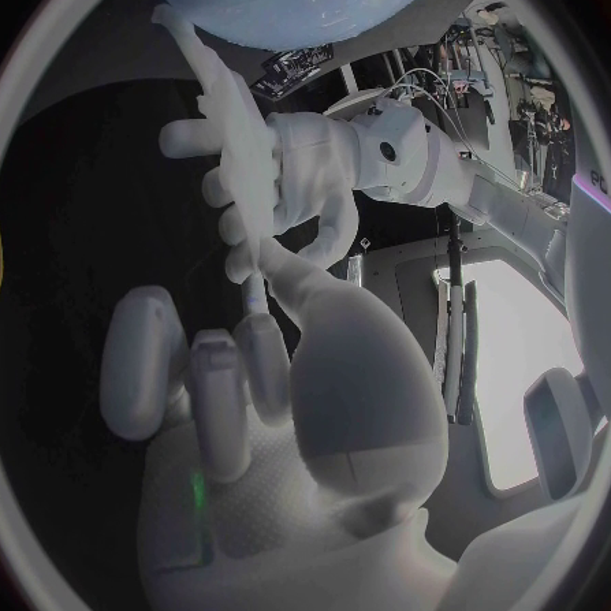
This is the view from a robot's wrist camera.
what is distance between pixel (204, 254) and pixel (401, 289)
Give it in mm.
Looks like 2202 mm.
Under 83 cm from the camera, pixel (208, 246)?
yes
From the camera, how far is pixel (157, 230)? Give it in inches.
The depth is 15.9 in.
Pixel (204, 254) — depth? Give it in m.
Looks like 0.563 m.
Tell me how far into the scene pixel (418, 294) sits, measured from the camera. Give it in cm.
I'd estimate 193.0 cm.
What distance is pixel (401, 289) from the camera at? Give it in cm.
I'd say 213.4 cm.
